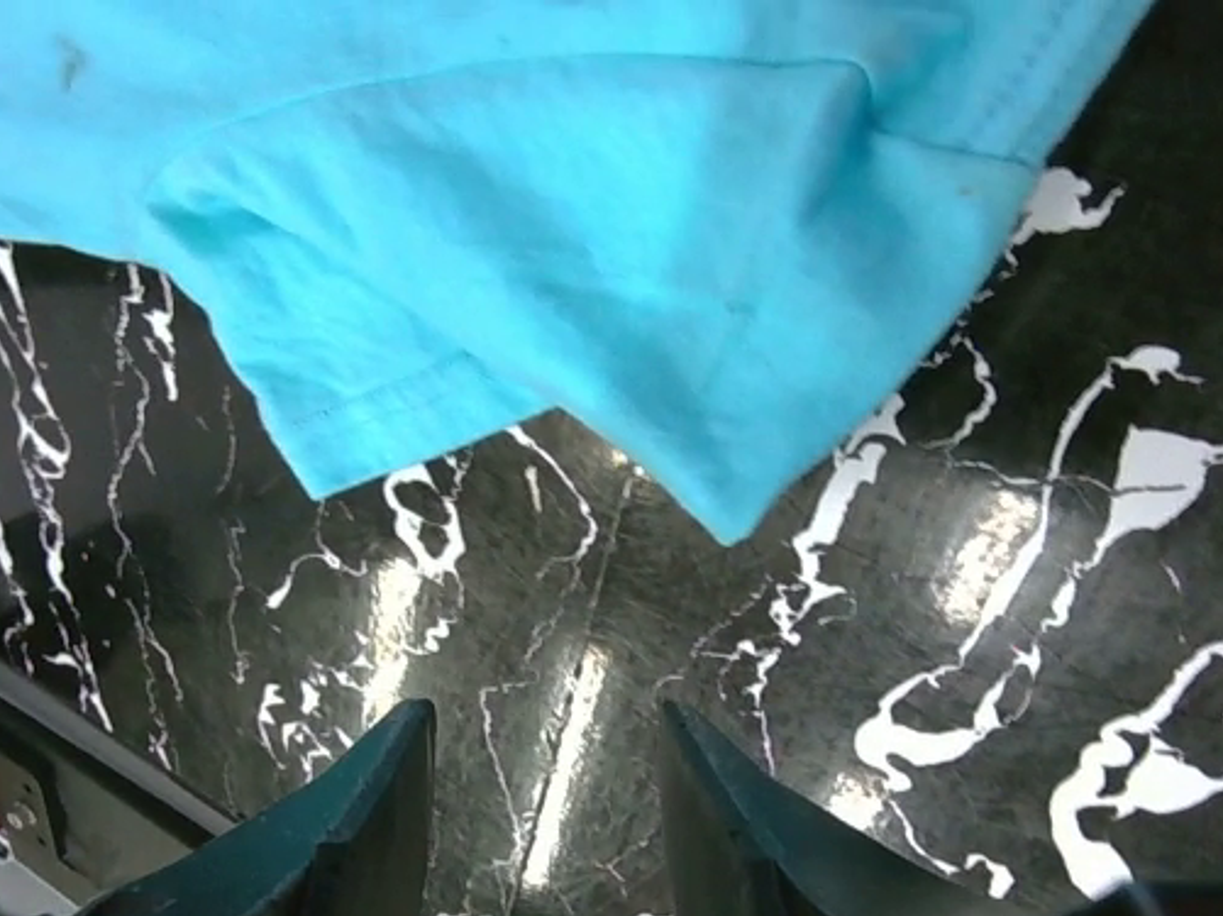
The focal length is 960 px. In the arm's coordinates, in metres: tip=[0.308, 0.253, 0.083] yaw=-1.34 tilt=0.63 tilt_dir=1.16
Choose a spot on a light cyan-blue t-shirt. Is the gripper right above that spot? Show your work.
Light cyan-blue t-shirt: pixel (694, 225)
Going straight down, the gripper lands at: (722, 538)
Offset right in the picture ~ -0.003 m
Offset up in the picture ~ 0.065 m
Picture right, in the arm's axes = (cos(yaw), sin(yaw)) = (cos(-1.34), sin(-1.34)) = (0.229, -0.973)
Picture up, in the arm's axes = (-sin(yaw), cos(yaw)) = (0.973, 0.229)
Move = offset right * picture right + offset up * picture up = -0.003 * (0.229, -0.973) + 0.065 * (0.973, 0.229) = (0.063, 0.018) m
Goal = tip + move = (0.308, 0.253) + (0.063, 0.018) = (0.371, 0.271) m
Length of the move = sqrt(0.063**2 + 0.018**2) = 0.066 m
Lined up (within 0.02 m)? 0.066 >= 0.02, so no
